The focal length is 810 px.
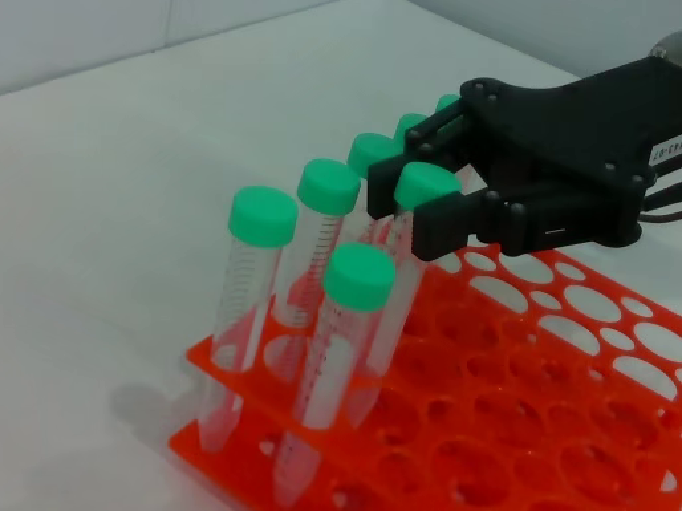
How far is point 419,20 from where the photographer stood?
2.753 feet

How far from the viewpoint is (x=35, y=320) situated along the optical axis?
34.7 centimetres

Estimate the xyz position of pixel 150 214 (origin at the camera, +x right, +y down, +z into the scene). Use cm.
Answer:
(-10.1, -2.2, 43.3)

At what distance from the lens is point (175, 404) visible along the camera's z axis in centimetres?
33.0

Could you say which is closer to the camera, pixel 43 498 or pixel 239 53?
pixel 43 498

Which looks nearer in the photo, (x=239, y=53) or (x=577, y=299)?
(x=577, y=299)

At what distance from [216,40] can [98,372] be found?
0.38 metres

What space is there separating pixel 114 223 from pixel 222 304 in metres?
0.17

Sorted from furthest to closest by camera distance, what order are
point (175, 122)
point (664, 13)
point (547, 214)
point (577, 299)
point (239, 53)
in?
1. point (664, 13)
2. point (239, 53)
3. point (175, 122)
4. point (577, 299)
5. point (547, 214)

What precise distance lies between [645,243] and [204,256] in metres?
0.32

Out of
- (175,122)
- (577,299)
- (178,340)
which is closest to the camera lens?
(178,340)

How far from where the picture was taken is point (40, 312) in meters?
0.35

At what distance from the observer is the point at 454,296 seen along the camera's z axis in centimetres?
36.0

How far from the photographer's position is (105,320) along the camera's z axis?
0.36 m

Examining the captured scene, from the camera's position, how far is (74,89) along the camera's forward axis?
0.52 metres

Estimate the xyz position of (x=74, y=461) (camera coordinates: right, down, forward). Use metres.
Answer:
(-0.096, 0.075, 0.296)

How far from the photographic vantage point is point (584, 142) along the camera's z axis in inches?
10.75

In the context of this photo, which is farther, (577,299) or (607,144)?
(577,299)

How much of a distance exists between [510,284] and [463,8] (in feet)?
1.82

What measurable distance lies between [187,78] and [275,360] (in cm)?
34.3

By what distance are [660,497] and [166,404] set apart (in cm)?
19.2

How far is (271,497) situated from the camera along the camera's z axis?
29.4 cm

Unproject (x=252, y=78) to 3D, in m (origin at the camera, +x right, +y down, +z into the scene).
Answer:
(-0.065, -0.131, 0.608)
